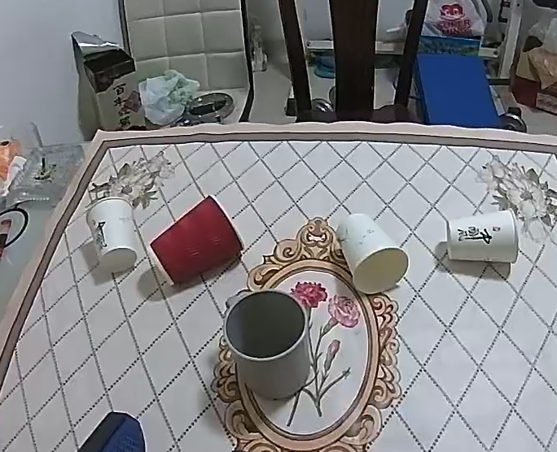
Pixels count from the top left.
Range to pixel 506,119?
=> 191.0 centimeters
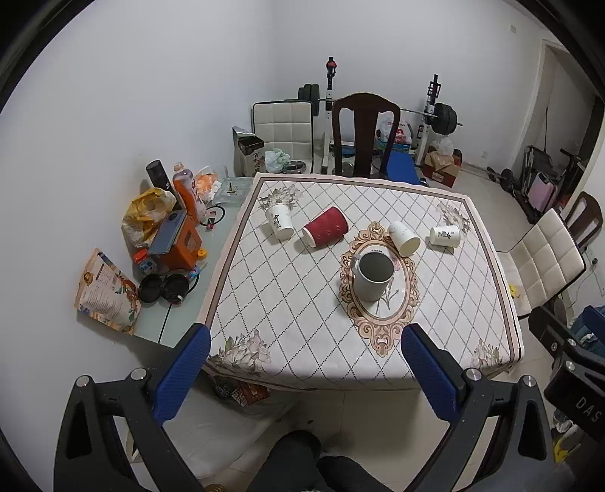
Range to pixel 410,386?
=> 45.4 centimeters
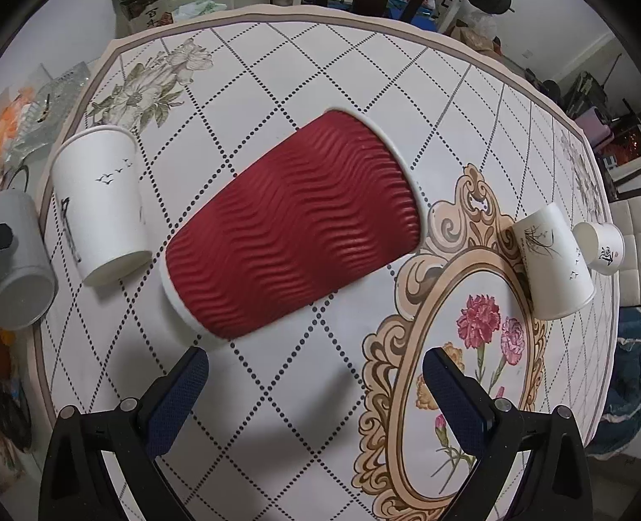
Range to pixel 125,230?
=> 10.5 centimeters
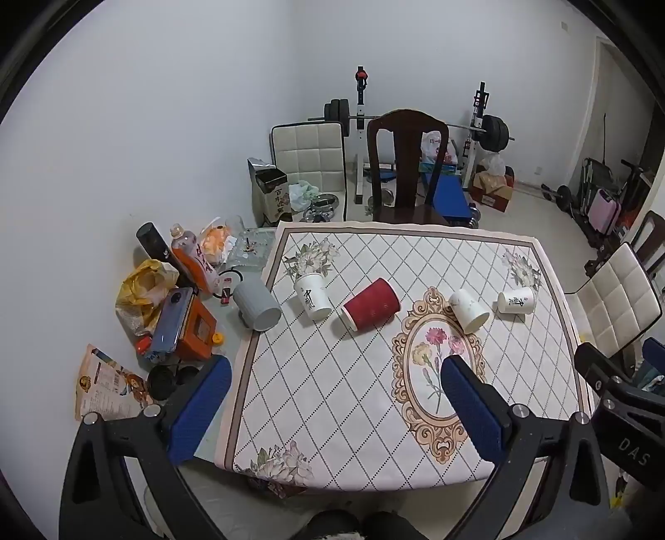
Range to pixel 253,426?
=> 43.6 centimeters
